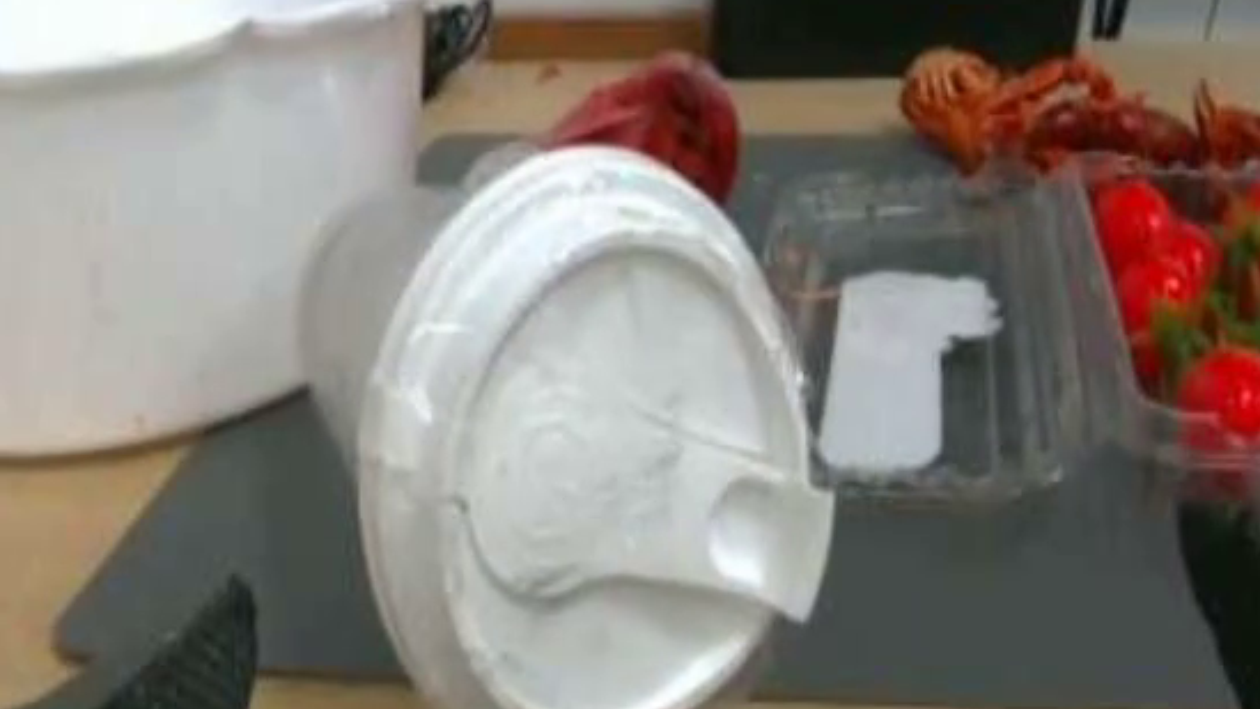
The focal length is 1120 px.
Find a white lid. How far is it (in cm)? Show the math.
Position in the image: (590, 512)
Edge pixels: (362, 508), (800, 395)
Span in the image = √((800 − 362)² + (508 − 395)²) = 452 px
Real span ≈ 8.2 cm
Depth = focal length × real span ÷ span in the image = 1120 × 8.2 ÷ 452 = 20.3 cm
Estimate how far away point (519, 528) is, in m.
0.193
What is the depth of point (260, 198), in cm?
32.1
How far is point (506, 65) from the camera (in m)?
0.754
